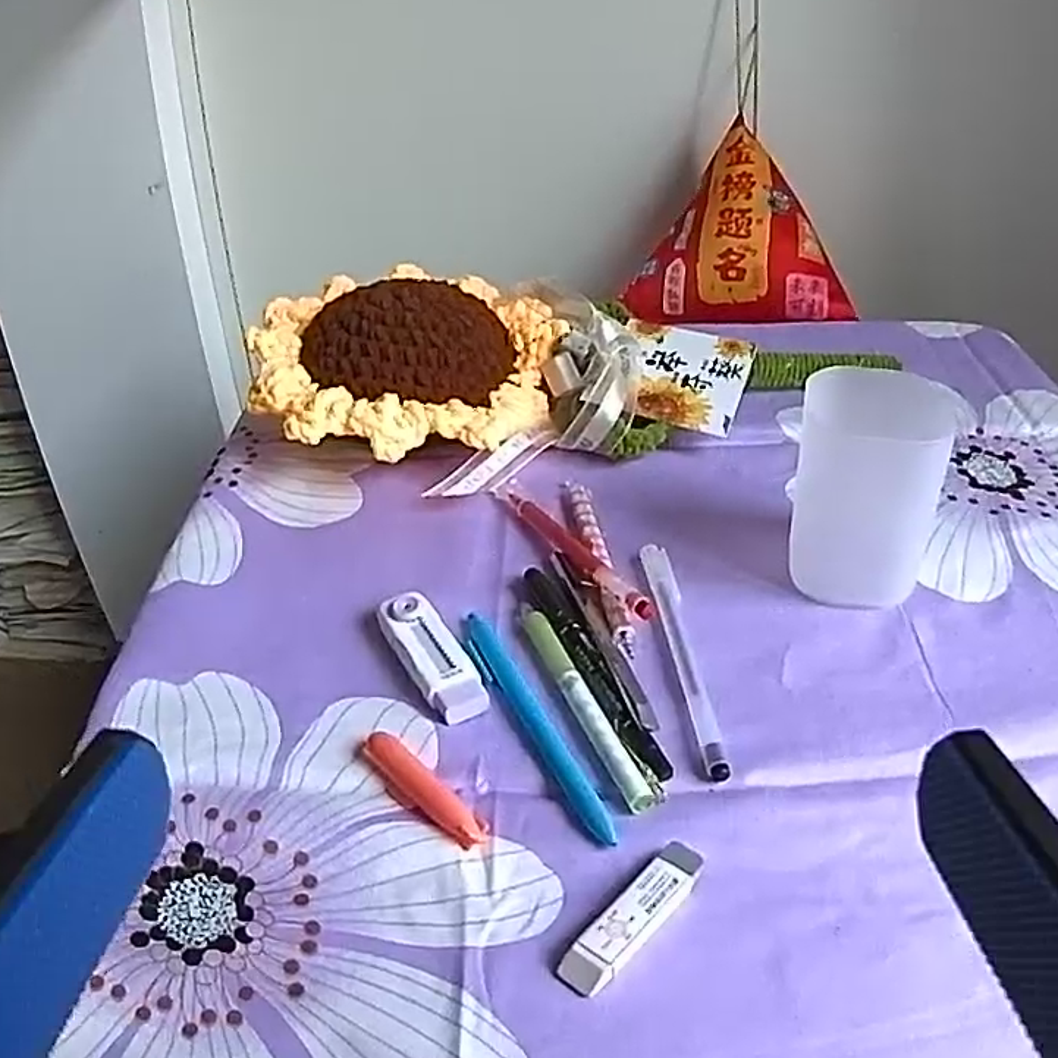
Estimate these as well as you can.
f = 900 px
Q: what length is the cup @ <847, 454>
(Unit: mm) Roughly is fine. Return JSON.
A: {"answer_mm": 113}
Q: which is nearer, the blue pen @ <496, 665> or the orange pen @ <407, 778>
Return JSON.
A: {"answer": "orange pen"}
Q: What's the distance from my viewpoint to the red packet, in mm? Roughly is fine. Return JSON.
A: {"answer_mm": 714}
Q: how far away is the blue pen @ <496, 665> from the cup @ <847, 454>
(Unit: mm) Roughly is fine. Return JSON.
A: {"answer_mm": 176}
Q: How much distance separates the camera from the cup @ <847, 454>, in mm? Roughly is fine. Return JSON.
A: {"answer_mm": 370}
